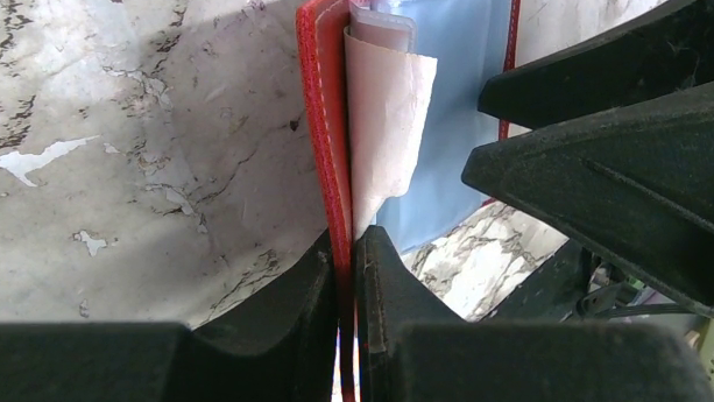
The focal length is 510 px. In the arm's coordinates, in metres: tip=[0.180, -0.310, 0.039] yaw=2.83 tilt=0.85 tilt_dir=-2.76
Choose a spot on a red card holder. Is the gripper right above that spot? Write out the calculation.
Red card holder: pixel (322, 15)
Spot straight below the gripper: (293, 203)
Gap right in the picture ≈ -0.013 m (measured parallel to the ground, though from here the point appears right of the landing spot)
Gap up in the picture ≈ 0.063 m
Picture right, in the arm's axes = (cos(yaw), sin(yaw)) = (cos(2.83), sin(2.83)) = (-0.952, 0.307)
Picture up, in the arm's axes = (-sin(yaw), cos(yaw)) = (-0.307, -0.952)
Move = gap right * picture right + gap up * picture up = -0.013 * (-0.952, 0.307) + 0.063 * (-0.307, -0.952) = (-0.007, -0.064) m
Target = tip + move = (0.180, -0.310) + (-0.007, -0.064) = (0.173, -0.374) m
Length of the move = sqrt((-0.007)^2 + (-0.064)^2) = 0.064 m
Lined up (within 0.02 m)? 0.064 >= 0.02, so no
